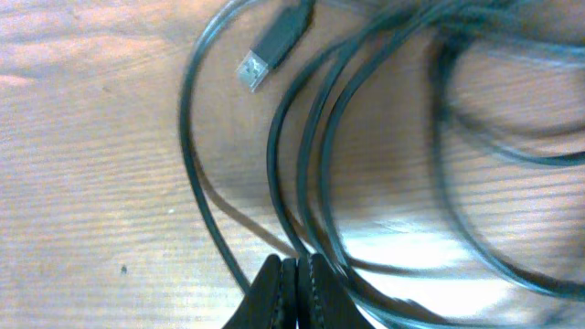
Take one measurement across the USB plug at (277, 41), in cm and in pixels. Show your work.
True span ~ 1.5 cm
Edge pixels: (265, 31), (290, 51)
Apparent span = sqrt((290 - 265)**2 + (51 - 31)**2) = 32 px
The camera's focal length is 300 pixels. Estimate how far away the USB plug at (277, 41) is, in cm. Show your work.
Depth = focal length * true span / apparent span = 300 * 1.5 / 32 = 14.1 cm
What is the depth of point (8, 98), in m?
0.17
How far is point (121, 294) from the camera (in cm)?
15.8
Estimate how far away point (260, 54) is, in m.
0.13
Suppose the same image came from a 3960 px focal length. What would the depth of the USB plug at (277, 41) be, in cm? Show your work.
Depth = focal length * true span / apparent span = 3960 * 1.5 / 32 = 185.6 cm
